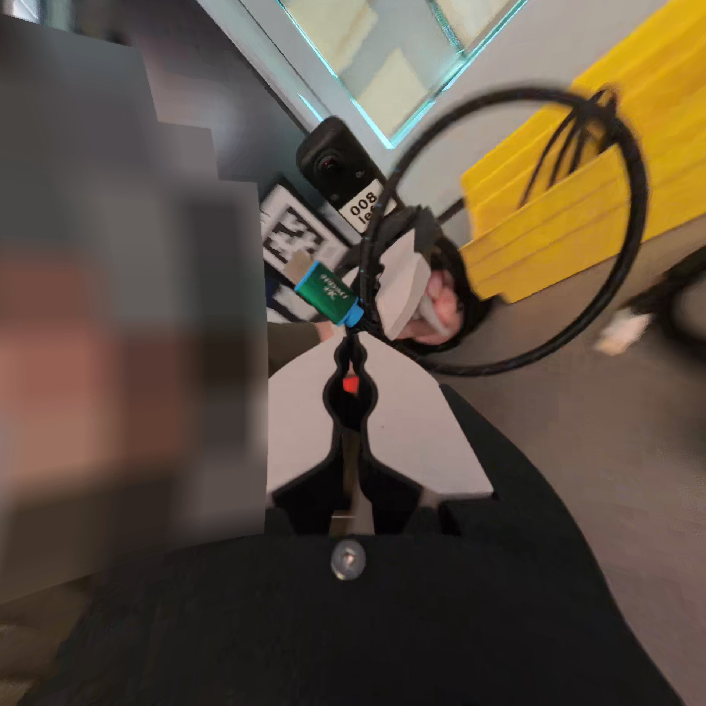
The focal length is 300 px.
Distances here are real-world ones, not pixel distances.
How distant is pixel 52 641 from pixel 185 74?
1667 millimetres

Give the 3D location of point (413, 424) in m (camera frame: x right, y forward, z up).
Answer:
(0.017, 0.081, -0.020)

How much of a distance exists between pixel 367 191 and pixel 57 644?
0.41 meters

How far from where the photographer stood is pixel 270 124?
3.969ft

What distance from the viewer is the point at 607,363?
0.759 feet

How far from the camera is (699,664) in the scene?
0.423 feet

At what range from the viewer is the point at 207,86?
117.0 cm

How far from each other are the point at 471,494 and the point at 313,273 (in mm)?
103

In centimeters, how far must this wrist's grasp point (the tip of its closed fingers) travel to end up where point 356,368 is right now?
2.3

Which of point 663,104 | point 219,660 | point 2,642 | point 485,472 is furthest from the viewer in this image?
point 663,104

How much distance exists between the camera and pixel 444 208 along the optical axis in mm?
2646

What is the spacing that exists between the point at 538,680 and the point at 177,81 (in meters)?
1.76

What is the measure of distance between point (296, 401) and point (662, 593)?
0.686 feet

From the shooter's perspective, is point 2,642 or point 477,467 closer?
point 477,467

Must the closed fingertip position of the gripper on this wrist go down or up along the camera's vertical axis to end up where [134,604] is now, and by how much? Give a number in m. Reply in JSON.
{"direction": "down", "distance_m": 0.047}

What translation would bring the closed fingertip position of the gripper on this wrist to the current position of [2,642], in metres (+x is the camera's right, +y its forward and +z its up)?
(-0.245, 0.062, -0.210)

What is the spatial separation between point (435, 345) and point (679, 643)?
283 mm

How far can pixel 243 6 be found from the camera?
6.603 ft

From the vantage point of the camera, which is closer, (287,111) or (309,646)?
(309,646)

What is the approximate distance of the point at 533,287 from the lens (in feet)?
1.06

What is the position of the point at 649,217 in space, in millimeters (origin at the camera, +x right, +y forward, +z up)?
(252, 251, 115)

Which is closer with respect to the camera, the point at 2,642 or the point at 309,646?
the point at 309,646

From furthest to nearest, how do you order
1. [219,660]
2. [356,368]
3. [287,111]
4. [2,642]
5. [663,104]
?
[287,111]
[663,104]
[2,642]
[356,368]
[219,660]

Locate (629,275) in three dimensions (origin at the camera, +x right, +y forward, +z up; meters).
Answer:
(0.243, 0.261, 0.068)

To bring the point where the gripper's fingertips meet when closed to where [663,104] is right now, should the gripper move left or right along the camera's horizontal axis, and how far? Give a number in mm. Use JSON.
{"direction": "right", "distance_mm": 346}

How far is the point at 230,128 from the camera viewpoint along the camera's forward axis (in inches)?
49.33

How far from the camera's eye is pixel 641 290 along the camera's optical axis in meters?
0.24
